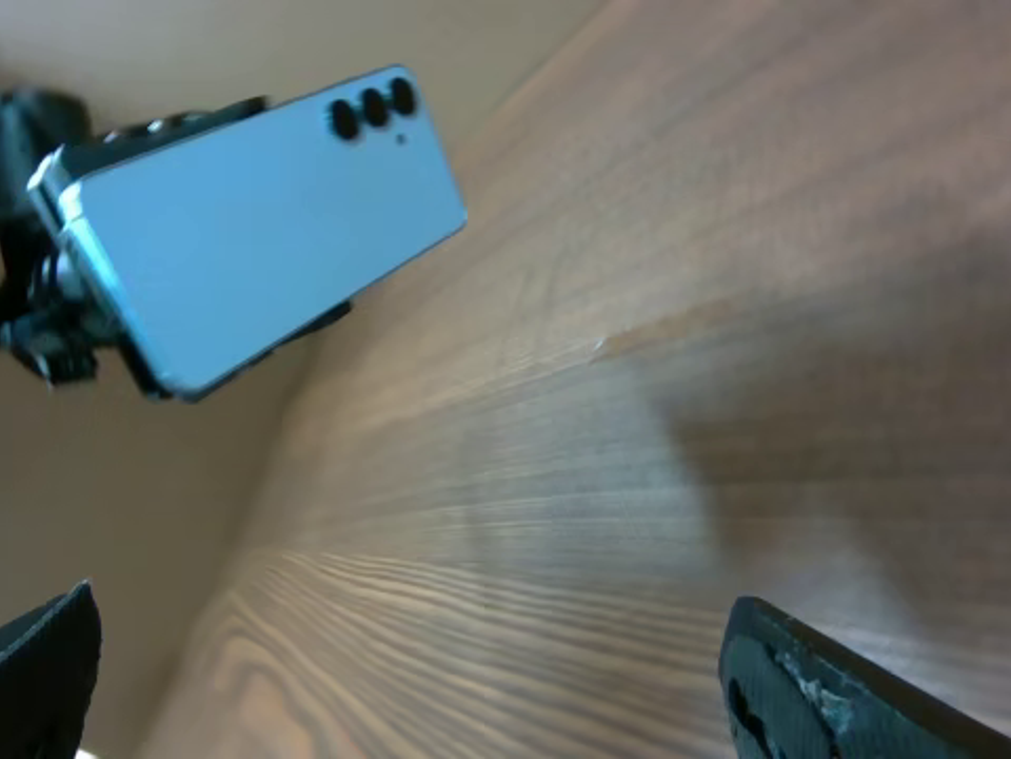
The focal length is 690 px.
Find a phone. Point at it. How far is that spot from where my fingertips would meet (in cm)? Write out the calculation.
Where the fingertips would meet: pixel (409, 628), depth ≈ 9.5 cm
Phone: pixel (232, 230), depth ≈ 21.5 cm
Ahead = object depth - fingertip depth = 21.5 - 9.5 = 12.0 cm
Right of the fingertips ≈ -5.6 cm
Down from the fingertips ≈ -8.1 cm
Distance = sqrt(ahead^2 + right^2 + down^2) = sqrt(12.0^2 + (-5.6)^2 + (-8.1)^2) = 15.5 cm
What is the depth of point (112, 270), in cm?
19.3
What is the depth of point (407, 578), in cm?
44.3
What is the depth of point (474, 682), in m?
0.33
